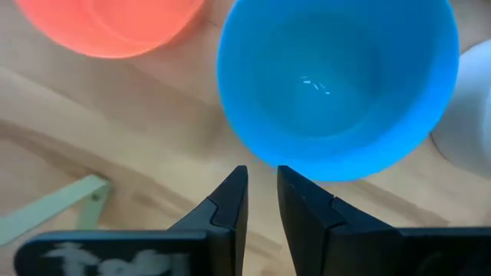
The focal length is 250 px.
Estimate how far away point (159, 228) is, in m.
0.203
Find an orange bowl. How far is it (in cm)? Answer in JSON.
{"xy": [111, 22], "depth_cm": 17.6}
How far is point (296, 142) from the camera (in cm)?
16.8
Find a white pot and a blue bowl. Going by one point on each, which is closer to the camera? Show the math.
White pot: at (468, 115), depth ≈ 14.0 cm
Blue bowl: at (333, 84), depth ≈ 17.1 cm
Compare the depths: 14.0 < 17.1
Closer to the camera: white pot
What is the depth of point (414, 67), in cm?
13.9
